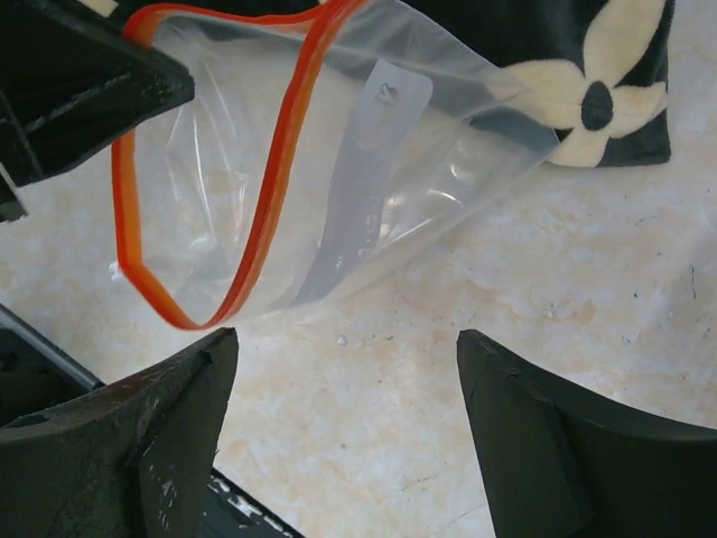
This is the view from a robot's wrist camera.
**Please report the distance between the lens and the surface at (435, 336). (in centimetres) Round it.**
36 centimetres

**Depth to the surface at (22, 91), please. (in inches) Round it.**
6 inches

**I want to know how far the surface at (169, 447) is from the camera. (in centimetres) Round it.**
9 centimetres

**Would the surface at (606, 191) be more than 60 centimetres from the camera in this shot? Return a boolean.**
False

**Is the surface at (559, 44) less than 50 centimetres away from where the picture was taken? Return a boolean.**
True

